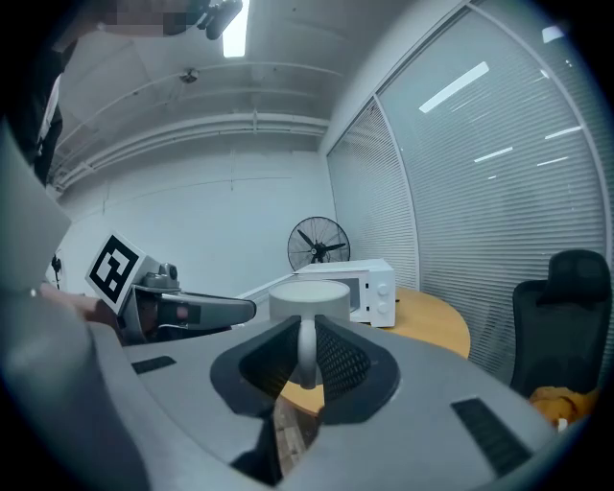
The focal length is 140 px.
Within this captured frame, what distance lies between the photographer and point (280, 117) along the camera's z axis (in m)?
1.439

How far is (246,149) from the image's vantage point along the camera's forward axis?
72.65 inches

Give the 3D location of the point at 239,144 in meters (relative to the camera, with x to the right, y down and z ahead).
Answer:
(-1.035, -1.515, 1.815)

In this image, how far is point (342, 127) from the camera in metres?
1.395

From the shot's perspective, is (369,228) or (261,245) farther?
(261,245)

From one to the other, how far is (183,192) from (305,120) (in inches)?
75.34

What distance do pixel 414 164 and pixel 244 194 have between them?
191.0 cm

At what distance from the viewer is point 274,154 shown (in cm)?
196.1

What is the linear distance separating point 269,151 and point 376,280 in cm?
226.0

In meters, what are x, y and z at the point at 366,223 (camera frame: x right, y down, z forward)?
(0.576, -0.201, 1.352)

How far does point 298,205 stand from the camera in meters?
2.002

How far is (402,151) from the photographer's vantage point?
2.722 feet

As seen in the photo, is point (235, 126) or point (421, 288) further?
point (235, 126)

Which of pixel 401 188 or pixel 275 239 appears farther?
pixel 275 239

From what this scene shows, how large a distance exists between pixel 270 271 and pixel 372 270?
5.076ft

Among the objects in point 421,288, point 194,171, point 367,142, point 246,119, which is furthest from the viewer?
point 194,171

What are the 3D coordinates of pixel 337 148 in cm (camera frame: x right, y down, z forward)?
(37.6, -124.2, 164.9)

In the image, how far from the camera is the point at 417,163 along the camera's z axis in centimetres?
74.4

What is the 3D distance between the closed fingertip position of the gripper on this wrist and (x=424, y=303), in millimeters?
876

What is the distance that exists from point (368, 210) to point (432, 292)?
872mm

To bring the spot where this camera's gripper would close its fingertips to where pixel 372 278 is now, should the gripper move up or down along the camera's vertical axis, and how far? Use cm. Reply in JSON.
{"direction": "down", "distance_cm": 7.8}

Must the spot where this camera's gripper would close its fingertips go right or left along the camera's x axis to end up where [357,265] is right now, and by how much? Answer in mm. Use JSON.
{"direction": "right", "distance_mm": 245}

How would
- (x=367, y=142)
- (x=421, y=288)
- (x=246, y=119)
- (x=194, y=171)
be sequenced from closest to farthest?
(x=421, y=288) < (x=367, y=142) < (x=246, y=119) < (x=194, y=171)

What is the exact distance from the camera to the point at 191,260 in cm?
159.8

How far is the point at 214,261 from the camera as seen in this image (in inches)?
66.27

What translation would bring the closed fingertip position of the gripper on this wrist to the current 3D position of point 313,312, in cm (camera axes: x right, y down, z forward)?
(1.1, 0.2, 0.5)

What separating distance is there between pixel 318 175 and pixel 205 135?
1.699m
